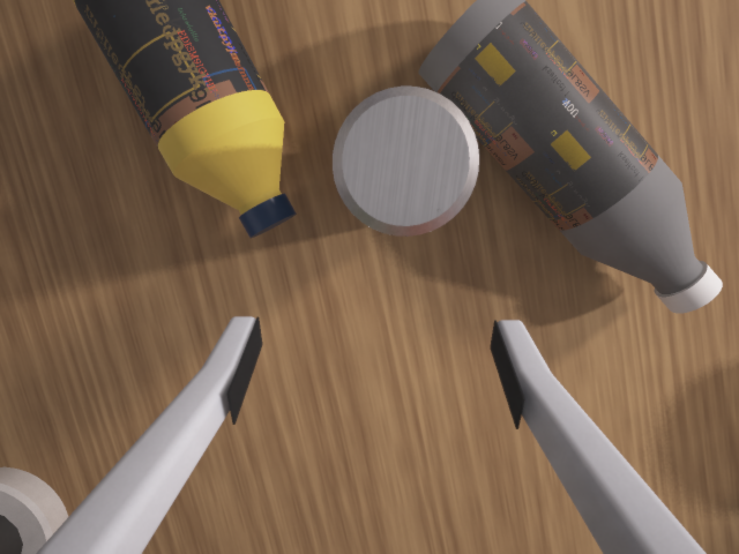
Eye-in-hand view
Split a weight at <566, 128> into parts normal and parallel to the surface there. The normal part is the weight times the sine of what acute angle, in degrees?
84
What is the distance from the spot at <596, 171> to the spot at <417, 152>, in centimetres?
12
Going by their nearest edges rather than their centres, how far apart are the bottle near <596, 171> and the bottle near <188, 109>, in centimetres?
8
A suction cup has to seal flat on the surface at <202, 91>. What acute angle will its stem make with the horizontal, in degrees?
73
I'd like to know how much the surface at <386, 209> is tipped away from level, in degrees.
0
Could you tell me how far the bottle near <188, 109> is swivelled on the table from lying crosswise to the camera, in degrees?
62
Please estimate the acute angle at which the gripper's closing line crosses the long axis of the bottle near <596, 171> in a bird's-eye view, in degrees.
46
